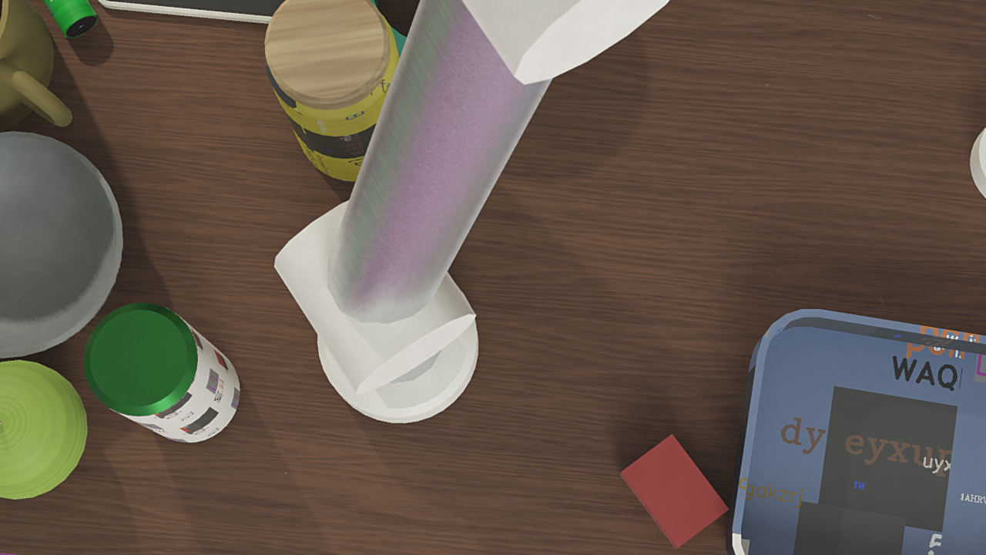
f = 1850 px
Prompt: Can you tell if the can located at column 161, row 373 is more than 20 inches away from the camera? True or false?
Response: true

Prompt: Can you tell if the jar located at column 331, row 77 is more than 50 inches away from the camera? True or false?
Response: false

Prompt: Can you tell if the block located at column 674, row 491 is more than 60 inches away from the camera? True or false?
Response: false

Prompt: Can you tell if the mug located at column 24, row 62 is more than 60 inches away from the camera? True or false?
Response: false

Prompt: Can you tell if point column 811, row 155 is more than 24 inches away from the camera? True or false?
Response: true

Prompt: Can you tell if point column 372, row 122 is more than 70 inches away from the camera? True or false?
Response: false

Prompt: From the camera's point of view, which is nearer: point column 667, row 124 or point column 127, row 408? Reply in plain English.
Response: Point column 127, row 408, I think.

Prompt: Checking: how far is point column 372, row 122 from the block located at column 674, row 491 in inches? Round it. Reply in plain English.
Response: Best guess: 10 inches.

